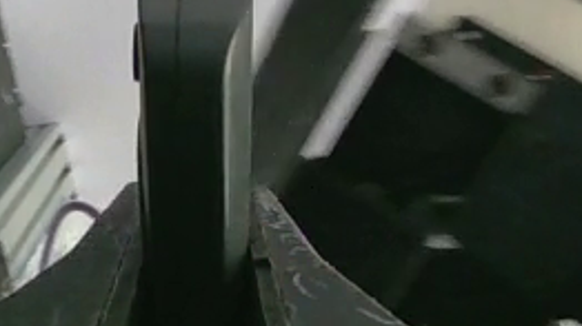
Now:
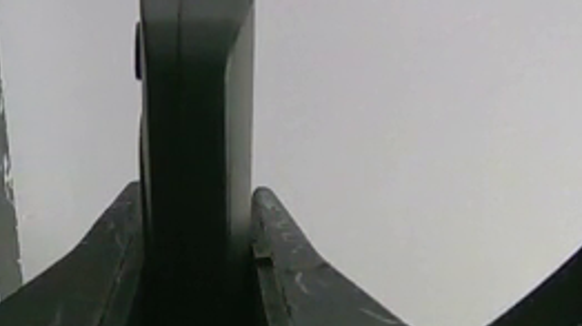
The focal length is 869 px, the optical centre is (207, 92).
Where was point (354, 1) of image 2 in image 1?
out of view
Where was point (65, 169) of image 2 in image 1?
out of view
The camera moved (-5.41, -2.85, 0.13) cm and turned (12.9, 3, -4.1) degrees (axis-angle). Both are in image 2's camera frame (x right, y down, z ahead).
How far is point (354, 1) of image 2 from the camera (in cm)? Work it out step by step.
Match in image 1: out of view, so can't triangulate
Depth by eye ≈ 73.8 cm
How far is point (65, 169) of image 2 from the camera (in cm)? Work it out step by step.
Match in image 1: out of view, so can't triangulate
Depth by eye ≈ 75.8 cm
